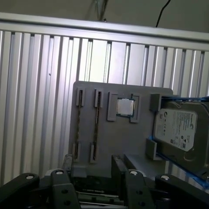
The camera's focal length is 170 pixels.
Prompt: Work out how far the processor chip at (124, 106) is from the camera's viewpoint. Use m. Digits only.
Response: 0.34

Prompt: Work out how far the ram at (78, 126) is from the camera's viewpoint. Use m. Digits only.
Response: 0.35

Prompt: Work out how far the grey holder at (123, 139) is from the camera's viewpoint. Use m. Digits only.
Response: 0.36

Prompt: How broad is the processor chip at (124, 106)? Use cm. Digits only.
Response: 3

